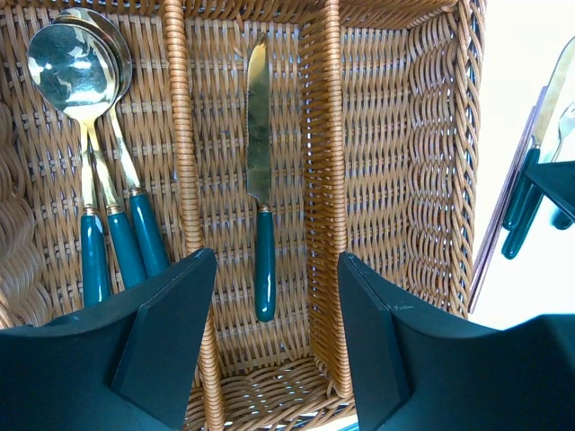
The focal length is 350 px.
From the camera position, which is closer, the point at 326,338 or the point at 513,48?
the point at 326,338

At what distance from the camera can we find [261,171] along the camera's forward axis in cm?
23.8

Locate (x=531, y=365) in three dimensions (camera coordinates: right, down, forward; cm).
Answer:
(2.5, 1.5, 3.6)

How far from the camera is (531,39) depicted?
1.030 ft

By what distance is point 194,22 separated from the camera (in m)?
0.212

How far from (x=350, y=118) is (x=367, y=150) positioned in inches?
1.07

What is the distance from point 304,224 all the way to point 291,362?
112mm

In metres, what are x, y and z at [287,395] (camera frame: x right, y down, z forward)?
(0.000, 0.125, 0.248)

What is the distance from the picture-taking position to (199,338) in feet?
0.419

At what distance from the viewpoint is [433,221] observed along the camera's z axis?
0.876 ft

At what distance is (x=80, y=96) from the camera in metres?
0.184

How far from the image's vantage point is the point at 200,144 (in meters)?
0.228

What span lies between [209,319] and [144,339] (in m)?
0.123

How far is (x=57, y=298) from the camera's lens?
212 mm

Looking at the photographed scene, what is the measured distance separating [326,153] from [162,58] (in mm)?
114

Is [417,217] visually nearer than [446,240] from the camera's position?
No

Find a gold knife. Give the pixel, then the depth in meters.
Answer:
(259, 135), 0.234 meters

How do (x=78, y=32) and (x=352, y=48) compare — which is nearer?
(x=78, y=32)
